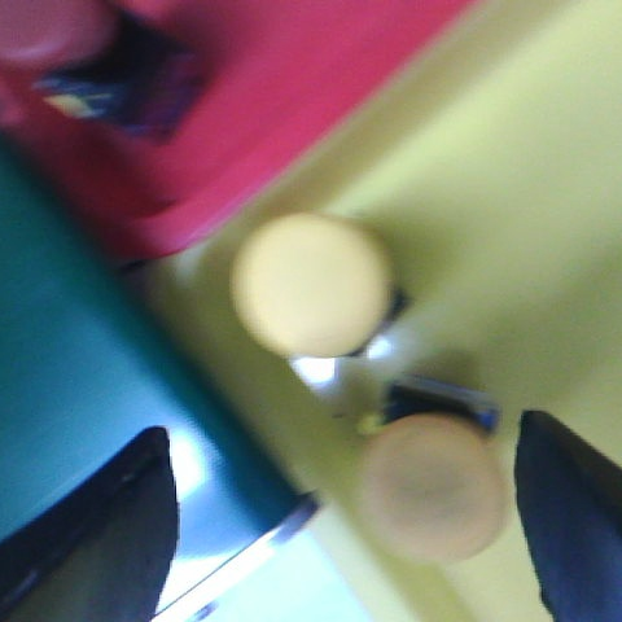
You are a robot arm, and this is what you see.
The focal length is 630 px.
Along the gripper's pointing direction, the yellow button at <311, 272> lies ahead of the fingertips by 0.057 m.
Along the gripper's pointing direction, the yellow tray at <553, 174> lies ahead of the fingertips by 0.131 m.
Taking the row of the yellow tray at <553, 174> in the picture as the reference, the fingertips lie below it.
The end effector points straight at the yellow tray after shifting 0.076 m right and 0.032 m up.
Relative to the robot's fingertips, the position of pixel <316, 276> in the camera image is higher.
